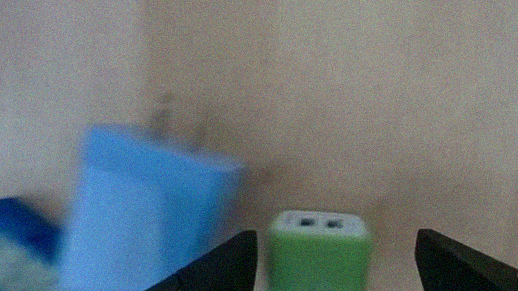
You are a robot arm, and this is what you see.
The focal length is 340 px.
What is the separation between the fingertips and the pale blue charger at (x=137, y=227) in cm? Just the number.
6.3

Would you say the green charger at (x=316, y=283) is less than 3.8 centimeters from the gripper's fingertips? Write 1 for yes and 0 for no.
1

